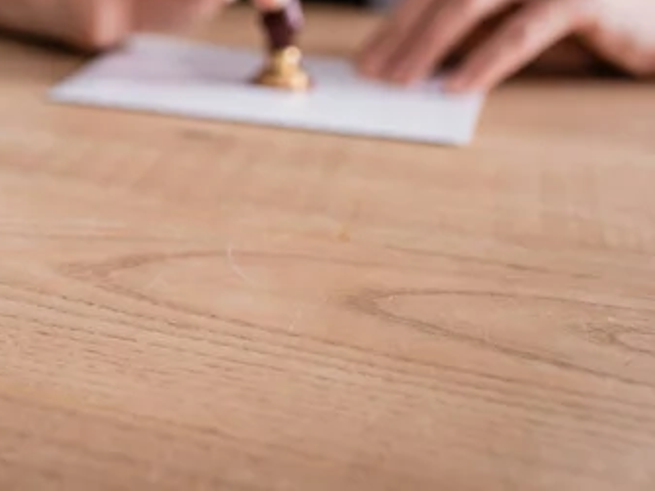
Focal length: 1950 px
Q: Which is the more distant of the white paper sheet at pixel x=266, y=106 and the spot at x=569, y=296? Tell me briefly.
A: The white paper sheet at pixel x=266, y=106 is the more distant one.
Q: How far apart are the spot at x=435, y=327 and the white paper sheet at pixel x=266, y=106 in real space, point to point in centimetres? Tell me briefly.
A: Around 18.3 centimetres, point to point.
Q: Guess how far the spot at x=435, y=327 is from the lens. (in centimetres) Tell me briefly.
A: Around 56.1 centimetres.
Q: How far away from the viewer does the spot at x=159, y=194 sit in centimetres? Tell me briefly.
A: 64.4 centimetres or so.
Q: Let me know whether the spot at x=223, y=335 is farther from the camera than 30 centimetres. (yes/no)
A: yes
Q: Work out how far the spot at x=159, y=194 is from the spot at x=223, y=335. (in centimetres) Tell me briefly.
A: Somewhere around 9.6 centimetres.
